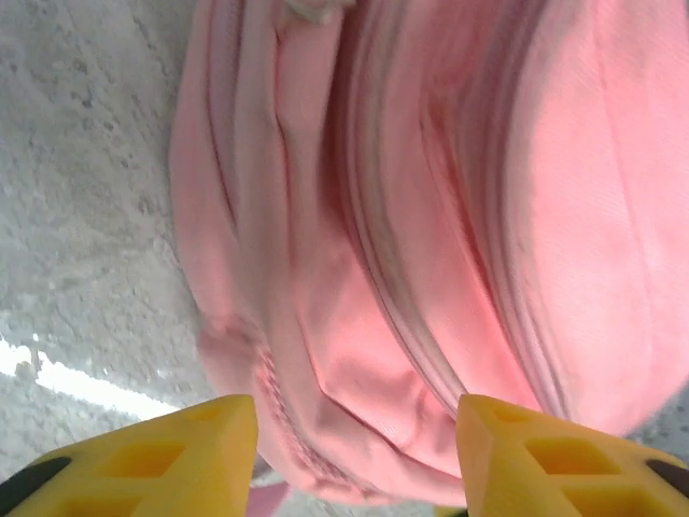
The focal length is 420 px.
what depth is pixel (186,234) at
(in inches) 5.8 inches
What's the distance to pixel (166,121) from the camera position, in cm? 14.1 centimetres
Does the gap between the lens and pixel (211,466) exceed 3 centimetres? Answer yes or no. yes
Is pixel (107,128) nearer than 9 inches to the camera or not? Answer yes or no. yes
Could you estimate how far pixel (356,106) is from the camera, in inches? 4.6 inches
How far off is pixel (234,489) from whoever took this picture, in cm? 7.9 centimetres
